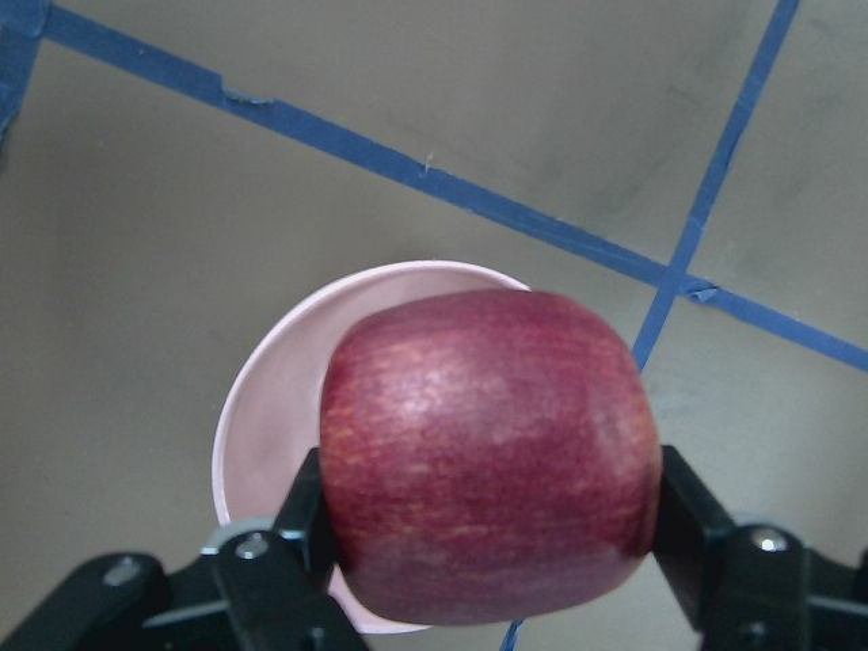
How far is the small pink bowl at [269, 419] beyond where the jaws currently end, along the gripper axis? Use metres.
About 0.047 metres

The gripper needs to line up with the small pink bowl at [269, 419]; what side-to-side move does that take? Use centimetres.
Left by 7.0 centimetres

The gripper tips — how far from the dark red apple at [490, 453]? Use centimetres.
About 4.0 centimetres

